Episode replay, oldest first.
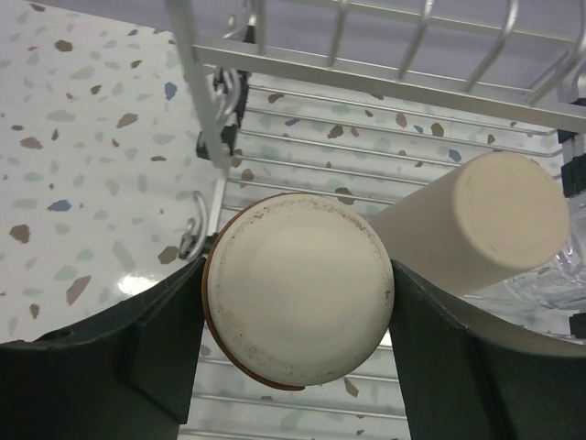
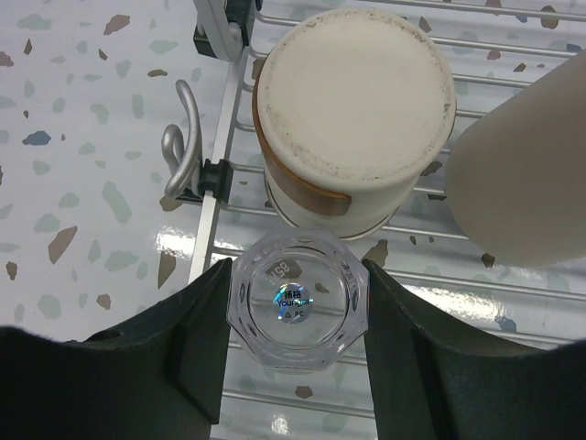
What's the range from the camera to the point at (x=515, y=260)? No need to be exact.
7 inches

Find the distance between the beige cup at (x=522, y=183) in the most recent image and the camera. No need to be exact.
5 inches

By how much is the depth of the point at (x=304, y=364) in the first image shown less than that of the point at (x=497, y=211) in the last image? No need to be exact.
2 inches

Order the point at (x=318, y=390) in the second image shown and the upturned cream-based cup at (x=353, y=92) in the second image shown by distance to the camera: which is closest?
The upturned cream-based cup at (x=353, y=92) in the second image shown

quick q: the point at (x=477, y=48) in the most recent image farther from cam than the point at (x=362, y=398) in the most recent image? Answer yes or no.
Yes

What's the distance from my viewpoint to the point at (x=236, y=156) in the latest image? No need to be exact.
10 inches

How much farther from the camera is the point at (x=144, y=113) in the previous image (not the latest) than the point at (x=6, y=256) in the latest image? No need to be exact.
5 inches

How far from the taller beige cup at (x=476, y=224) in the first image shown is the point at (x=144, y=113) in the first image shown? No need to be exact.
13 inches

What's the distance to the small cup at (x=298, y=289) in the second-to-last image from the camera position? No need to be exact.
5 inches

